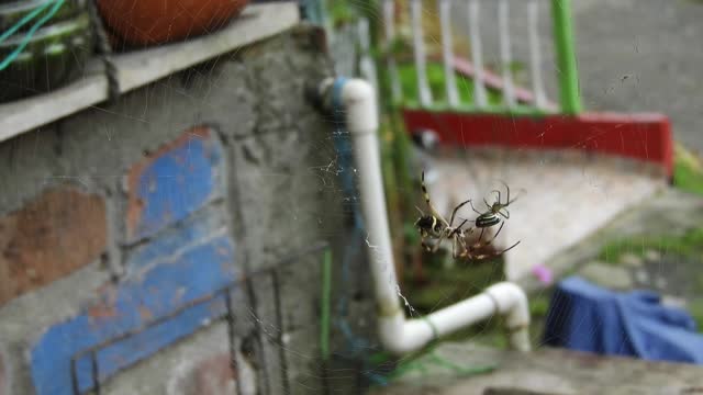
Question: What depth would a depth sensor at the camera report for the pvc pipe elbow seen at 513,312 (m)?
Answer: approx. 2.66 metres

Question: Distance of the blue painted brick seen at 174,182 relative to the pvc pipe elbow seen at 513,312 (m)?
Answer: approx. 0.70 metres

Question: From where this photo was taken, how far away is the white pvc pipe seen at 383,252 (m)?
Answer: approx. 2.71 metres

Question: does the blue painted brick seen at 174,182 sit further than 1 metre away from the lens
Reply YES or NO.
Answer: YES

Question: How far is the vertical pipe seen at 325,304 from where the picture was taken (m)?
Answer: approx. 2.79 metres

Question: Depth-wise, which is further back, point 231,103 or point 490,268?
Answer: point 490,268

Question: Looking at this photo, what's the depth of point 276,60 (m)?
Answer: approx. 2.65 metres

